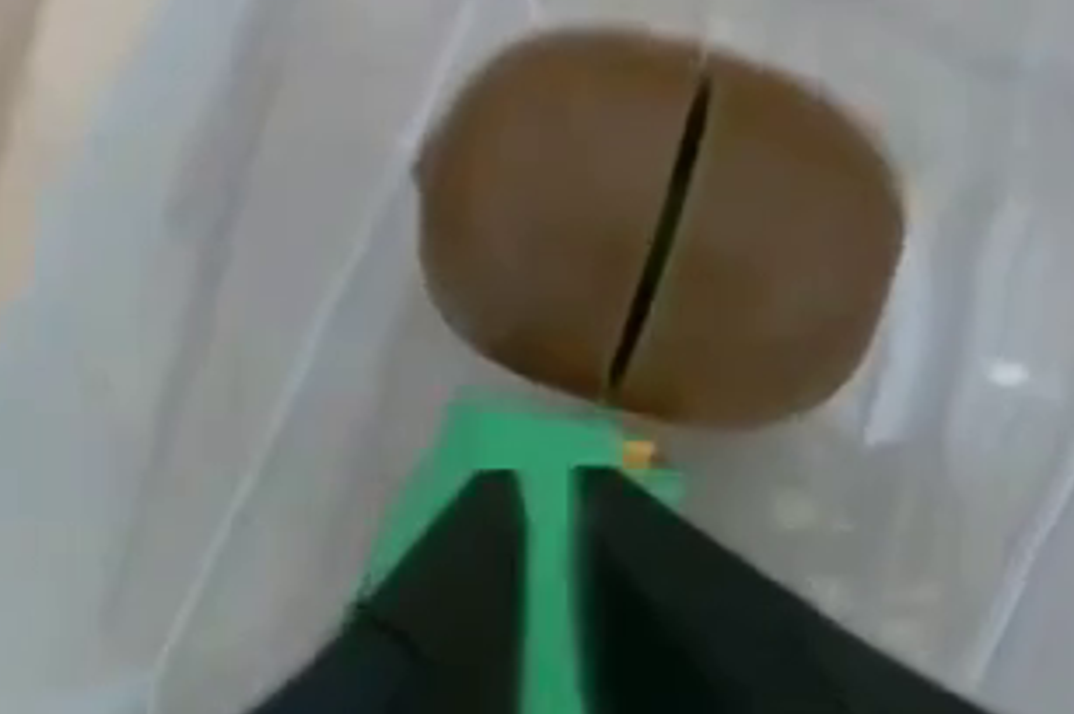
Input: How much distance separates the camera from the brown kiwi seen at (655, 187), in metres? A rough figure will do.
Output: It's roughly 0.14 m from the lens.
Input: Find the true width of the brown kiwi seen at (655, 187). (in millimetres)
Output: It measures about 62 mm.
